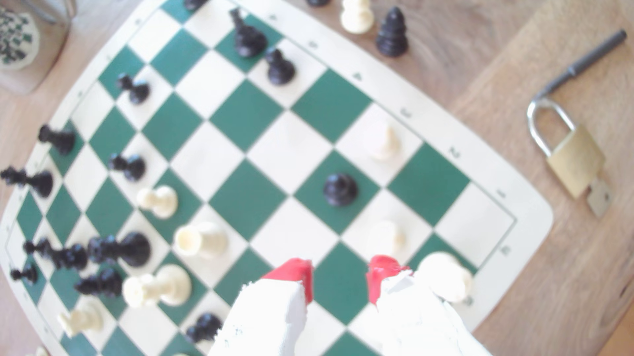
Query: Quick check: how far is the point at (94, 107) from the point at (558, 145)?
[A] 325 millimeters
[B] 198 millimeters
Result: A
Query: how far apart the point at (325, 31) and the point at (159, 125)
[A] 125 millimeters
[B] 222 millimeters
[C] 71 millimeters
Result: A
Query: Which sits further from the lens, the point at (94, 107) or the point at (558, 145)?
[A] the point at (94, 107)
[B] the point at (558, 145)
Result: A
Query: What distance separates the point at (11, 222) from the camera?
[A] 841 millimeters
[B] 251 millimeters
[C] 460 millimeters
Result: B
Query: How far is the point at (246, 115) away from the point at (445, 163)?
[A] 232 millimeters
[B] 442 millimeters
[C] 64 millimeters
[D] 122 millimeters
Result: D
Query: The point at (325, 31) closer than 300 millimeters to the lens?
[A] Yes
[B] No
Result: A
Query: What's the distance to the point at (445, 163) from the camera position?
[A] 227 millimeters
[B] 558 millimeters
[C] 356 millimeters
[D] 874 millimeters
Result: A
